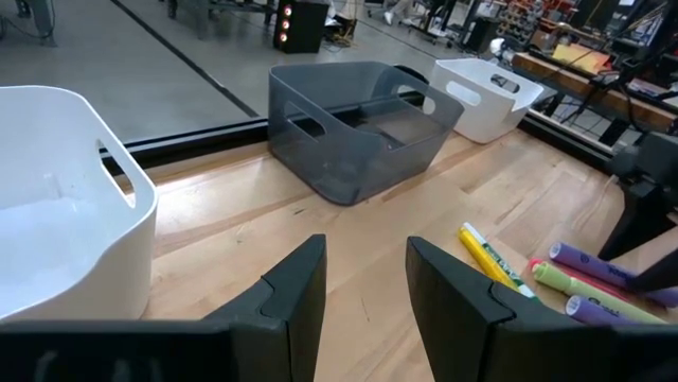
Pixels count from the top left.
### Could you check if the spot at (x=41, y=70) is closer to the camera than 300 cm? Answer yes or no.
yes

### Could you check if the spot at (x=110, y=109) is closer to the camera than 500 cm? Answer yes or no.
yes

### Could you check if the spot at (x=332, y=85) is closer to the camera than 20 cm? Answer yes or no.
no

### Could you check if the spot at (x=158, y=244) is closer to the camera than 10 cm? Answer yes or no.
no

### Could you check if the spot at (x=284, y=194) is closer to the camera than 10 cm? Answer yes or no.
no

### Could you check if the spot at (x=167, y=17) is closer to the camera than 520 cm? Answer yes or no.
yes

